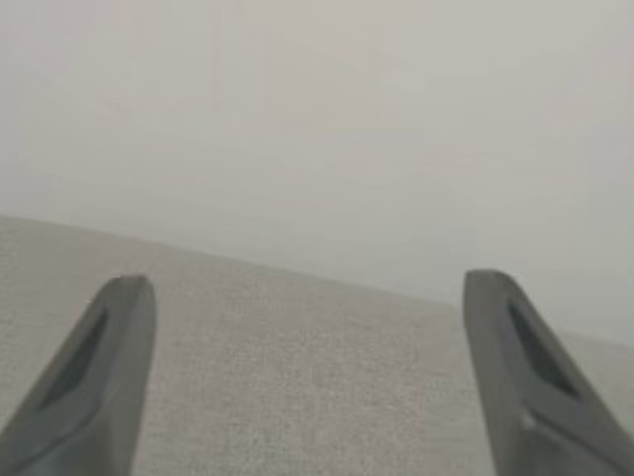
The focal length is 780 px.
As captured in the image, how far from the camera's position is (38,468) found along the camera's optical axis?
7.5cm

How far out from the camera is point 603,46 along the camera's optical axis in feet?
2.044

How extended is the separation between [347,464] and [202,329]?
0.117 meters

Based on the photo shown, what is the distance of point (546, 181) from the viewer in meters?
0.682

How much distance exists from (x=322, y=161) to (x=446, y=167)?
10.7cm

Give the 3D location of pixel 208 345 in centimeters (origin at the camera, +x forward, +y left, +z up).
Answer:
(41.6, 5.7, -5.6)

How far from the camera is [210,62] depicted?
621mm

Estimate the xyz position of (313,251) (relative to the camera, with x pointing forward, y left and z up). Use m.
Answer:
(0.706, 0.005, -0.011)

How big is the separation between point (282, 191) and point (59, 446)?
60.4 centimetres

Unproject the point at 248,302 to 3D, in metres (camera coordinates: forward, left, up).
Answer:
(0.464, 0.041, -0.037)

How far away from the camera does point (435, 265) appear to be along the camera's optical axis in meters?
0.718

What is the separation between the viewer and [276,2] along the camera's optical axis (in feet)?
1.965

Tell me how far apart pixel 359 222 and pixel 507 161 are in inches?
5.52

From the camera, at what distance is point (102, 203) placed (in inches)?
26.78

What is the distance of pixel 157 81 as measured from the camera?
628 millimetres

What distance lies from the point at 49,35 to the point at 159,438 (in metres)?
0.387

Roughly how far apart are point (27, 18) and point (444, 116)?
34.6 centimetres

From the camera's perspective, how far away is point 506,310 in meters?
0.092
